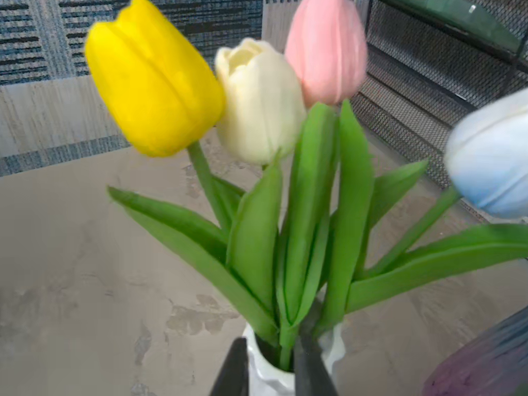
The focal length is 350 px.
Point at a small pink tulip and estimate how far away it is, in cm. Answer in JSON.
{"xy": [325, 44], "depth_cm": 12.4}
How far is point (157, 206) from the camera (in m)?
0.14
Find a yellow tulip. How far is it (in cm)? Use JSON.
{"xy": [160, 90], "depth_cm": 9.7}
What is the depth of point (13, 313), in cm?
36.0
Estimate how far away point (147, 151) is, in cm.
10.6
